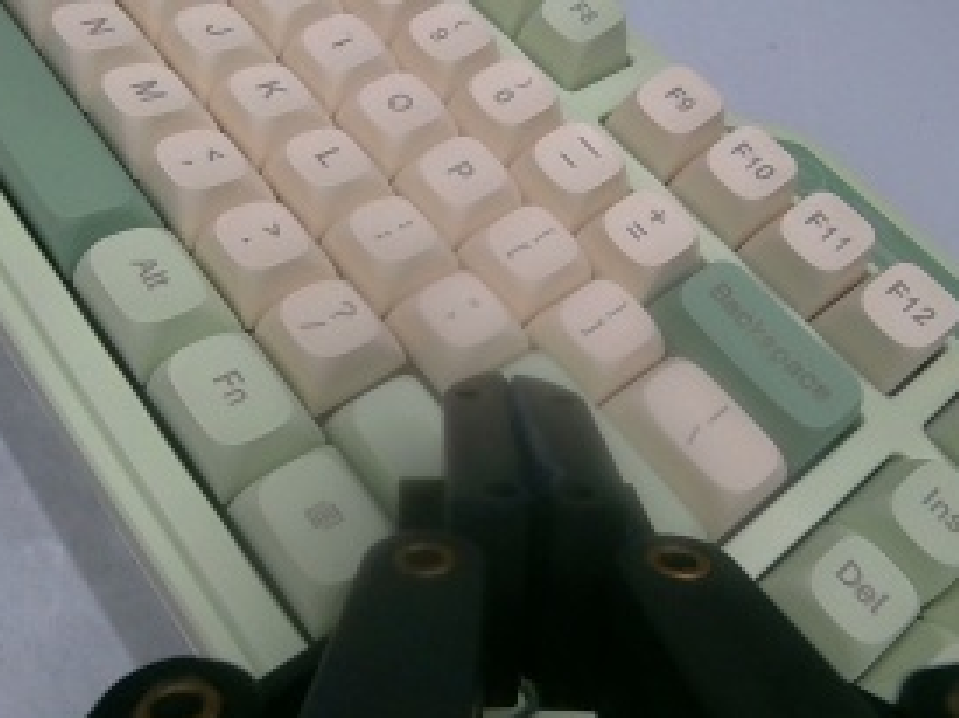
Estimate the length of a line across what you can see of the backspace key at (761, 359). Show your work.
Physical size: about 3.5 cm
Edge pixels: (688, 277), (835, 442)
Size in pixels = sqrt((835 - 688)^2 + (442 - 277)^2) = 221 px
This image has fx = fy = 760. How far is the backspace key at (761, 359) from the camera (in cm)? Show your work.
Depth = focal length * physical size / size in pixels = 760 * 3.5 / 221 = 12.0 cm
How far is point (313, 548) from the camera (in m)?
0.100
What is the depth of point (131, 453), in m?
0.109
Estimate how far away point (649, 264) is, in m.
0.129
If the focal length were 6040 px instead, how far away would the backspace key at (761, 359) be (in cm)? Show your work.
Depth = focal length * physical size / size in pixels = 6040 * 3.5 / 221 = 95.7 cm
